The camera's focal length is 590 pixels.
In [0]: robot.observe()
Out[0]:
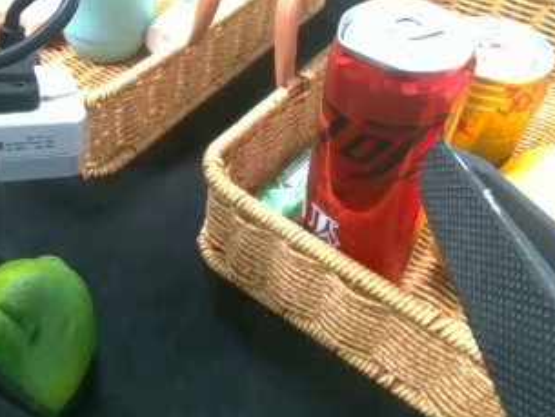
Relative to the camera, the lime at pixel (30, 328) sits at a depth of 24.0cm.
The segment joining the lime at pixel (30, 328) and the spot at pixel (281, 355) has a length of 12.9cm.
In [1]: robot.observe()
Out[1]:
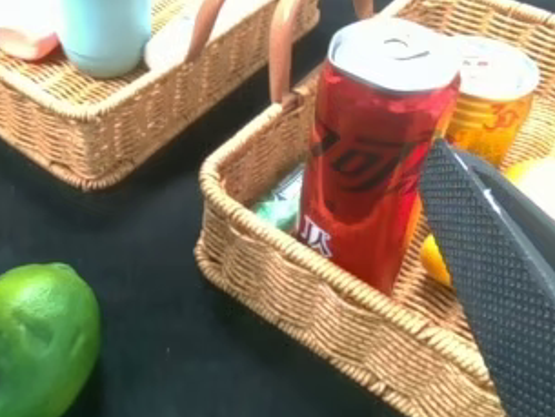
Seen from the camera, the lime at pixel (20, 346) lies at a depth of 24.2cm.
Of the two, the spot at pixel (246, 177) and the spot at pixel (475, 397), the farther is the spot at pixel (246, 177).
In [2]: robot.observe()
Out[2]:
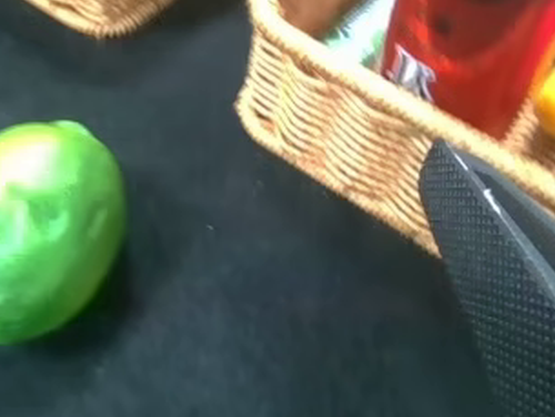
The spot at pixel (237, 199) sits 26.3cm from the camera.
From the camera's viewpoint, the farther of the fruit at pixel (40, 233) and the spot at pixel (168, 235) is the spot at pixel (168, 235).
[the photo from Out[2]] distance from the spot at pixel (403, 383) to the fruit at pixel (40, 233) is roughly 14.2cm
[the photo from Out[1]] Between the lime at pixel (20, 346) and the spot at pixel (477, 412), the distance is 20.0cm.
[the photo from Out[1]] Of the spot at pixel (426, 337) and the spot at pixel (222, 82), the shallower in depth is the spot at pixel (426, 337).
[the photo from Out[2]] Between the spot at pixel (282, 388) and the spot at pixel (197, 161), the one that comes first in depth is the spot at pixel (282, 388).
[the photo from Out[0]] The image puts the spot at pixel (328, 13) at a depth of 52.9cm.
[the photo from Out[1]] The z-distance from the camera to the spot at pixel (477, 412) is 28.0cm.
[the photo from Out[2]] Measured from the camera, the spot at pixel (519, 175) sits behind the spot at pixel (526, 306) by 10.5cm.
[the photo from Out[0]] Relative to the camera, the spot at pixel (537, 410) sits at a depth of 9.7cm.
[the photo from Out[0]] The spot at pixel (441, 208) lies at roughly 13.1cm from the camera.
